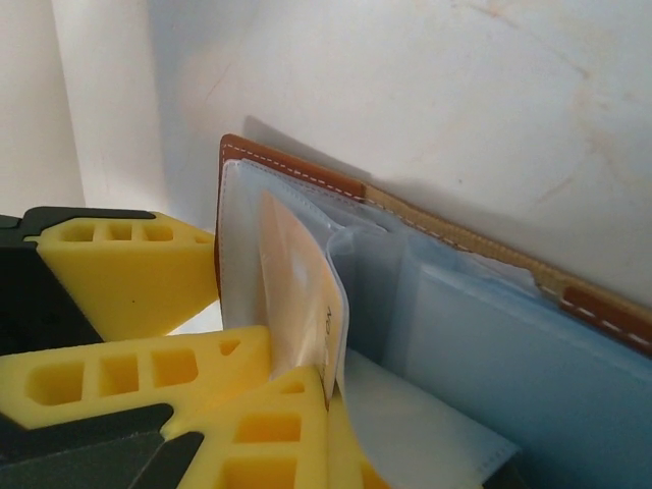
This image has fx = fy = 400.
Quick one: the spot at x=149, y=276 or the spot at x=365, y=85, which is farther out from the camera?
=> The spot at x=149, y=276.
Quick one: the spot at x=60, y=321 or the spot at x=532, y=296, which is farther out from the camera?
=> The spot at x=60, y=321.
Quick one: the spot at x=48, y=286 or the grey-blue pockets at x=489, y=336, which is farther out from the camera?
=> The spot at x=48, y=286.
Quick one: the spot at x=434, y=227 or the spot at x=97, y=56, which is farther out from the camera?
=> The spot at x=97, y=56.
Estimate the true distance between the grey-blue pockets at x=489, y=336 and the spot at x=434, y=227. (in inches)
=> Approximately 0.8 inches.
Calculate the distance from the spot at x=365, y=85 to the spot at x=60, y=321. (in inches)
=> Approximately 4.8 inches.
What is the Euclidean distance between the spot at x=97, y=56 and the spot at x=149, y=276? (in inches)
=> Approximately 10.3 inches.
